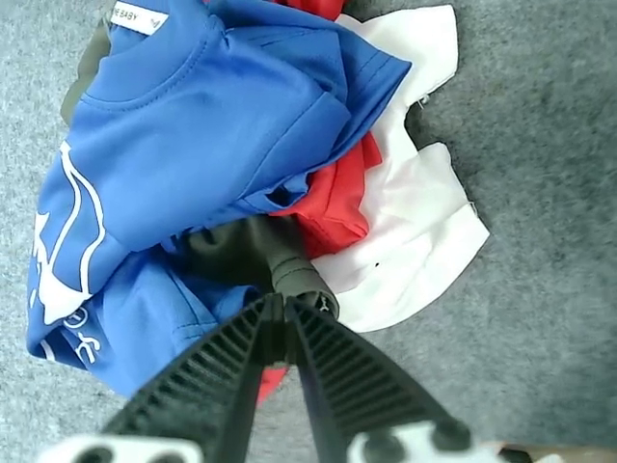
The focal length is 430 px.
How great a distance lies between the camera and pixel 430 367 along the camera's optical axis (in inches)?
10.05

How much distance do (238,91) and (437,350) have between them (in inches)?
7.08

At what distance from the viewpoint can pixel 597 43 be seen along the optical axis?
9.00 inches

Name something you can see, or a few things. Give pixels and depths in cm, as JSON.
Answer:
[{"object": "olive shirt", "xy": [255, 253], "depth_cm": 22.2}]

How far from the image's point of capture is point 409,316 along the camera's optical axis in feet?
0.84

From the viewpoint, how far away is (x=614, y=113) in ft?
0.74

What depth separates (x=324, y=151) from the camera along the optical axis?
0.18m

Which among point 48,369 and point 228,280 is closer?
point 228,280

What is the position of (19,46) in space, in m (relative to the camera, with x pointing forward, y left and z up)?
(0.348, 0.231, 0.149)

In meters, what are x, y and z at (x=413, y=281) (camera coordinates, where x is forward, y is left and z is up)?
(0.243, -0.059, -0.027)

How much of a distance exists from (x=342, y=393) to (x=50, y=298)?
7.20 inches

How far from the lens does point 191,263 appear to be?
0.22 m

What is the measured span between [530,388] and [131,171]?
0.772 ft

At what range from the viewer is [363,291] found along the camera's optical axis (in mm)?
239

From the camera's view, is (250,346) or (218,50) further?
(218,50)

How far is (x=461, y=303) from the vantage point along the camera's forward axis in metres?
0.25

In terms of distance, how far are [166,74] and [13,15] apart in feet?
0.84

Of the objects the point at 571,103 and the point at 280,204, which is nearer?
the point at 280,204
